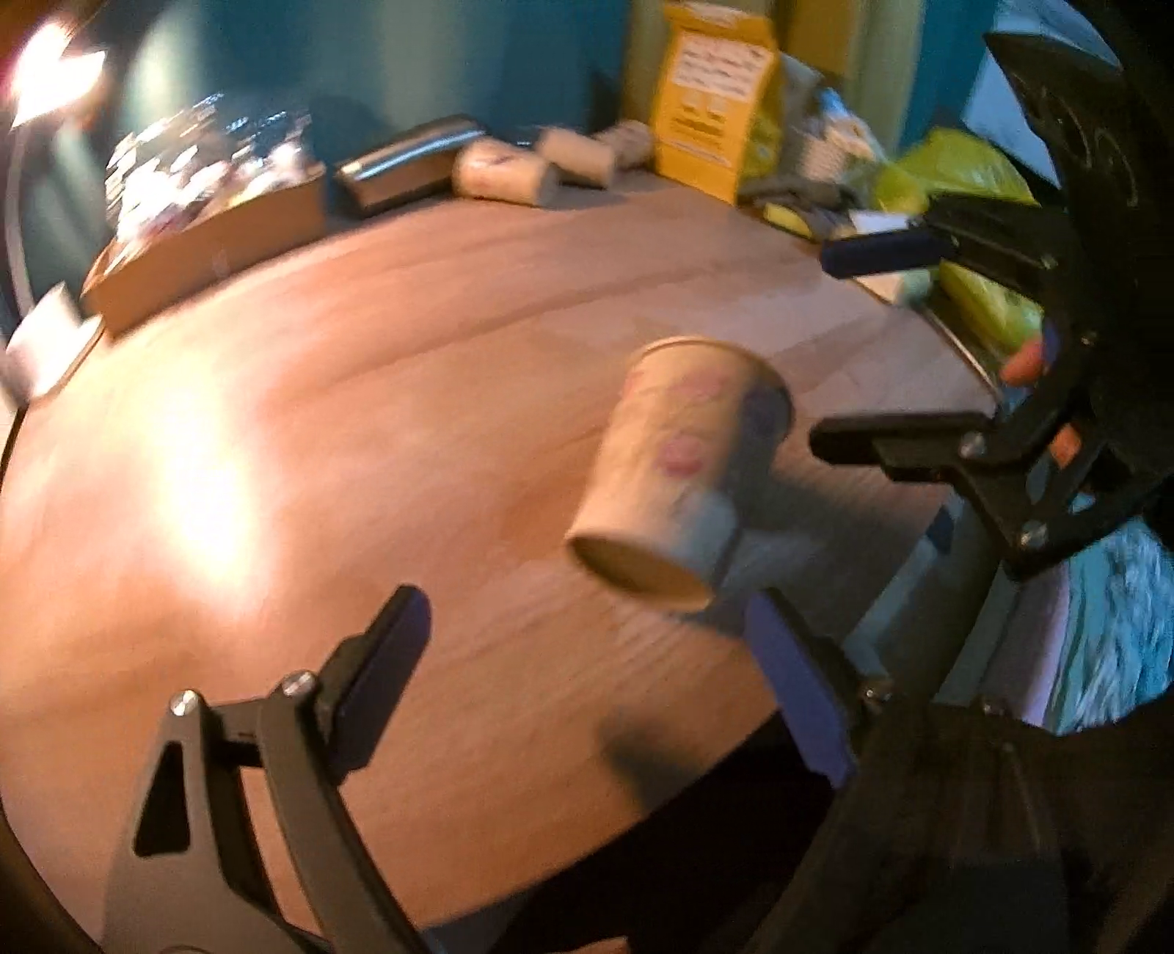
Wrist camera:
Prompt: With the paper cup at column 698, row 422 as the fixed target, is the yellow packet moved down or up in the image? Return JSON.
Response: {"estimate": "down"}

Prompt: Using the paper cup as the baseline, is the yellow packet farther from the camera or closer to it? Return JSON.
Response: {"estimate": "farther"}

Prompt: is the paper cup less than 0.1 metres across
Return JSON.
Response: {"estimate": true}

